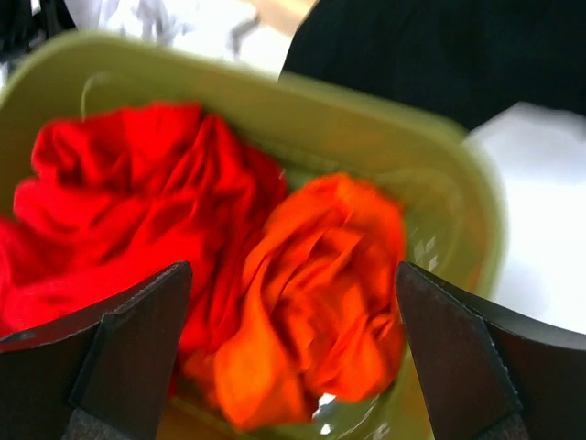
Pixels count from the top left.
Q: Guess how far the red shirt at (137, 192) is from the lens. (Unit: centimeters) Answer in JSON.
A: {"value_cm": 27.4}
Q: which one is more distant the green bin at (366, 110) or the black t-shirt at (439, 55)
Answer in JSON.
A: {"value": "black t-shirt"}
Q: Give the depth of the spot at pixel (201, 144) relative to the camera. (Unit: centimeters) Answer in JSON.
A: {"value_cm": 29.8}
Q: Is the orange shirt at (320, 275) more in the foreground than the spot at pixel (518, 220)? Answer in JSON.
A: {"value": true}
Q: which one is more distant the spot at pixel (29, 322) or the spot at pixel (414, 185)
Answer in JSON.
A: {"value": "spot at pixel (414, 185)"}
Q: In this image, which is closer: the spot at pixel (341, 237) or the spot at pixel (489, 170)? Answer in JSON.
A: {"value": "spot at pixel (489, 170)"}
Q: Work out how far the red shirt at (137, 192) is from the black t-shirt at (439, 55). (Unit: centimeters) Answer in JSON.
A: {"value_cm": 28.5}
